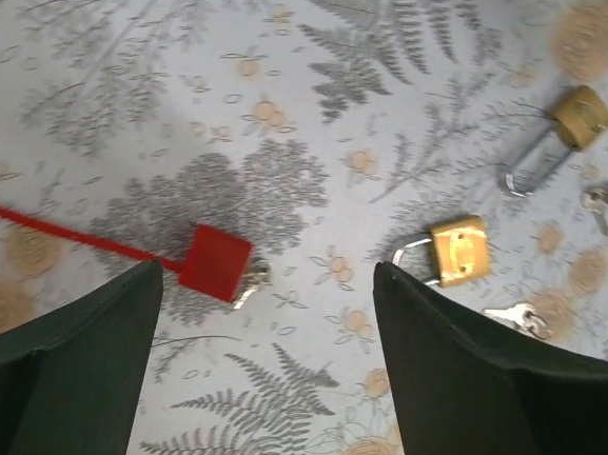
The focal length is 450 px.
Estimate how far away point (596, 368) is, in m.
0.07
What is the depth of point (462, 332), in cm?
8.8
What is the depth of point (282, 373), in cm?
26.7
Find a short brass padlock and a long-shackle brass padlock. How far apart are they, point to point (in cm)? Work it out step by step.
Short brass padlock: at (457, 238), depth: about 26.0 cm
Long-shackle brass padlock: at (581, 115), depth: about 26.1 cm
Difference across the image: about 10.2 cm
Depth difference = 26.1 - 26.0 = 0.1 cm
Straight-line distance = sqrt(difference across the image^2 + depth difference^2) = sqrt(10.2^2 + 0.1^2) = 10.2 cm
